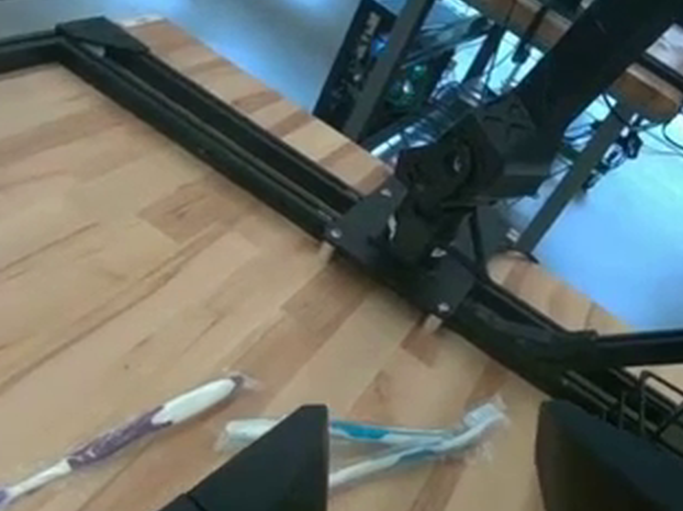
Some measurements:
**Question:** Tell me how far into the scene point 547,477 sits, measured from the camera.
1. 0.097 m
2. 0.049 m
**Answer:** 1

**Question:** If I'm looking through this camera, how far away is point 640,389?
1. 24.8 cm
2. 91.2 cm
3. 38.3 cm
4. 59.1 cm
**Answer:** 4

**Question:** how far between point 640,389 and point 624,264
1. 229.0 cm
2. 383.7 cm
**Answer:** 1

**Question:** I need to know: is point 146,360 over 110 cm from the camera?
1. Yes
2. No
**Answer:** 2

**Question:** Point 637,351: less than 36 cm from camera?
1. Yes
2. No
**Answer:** 2

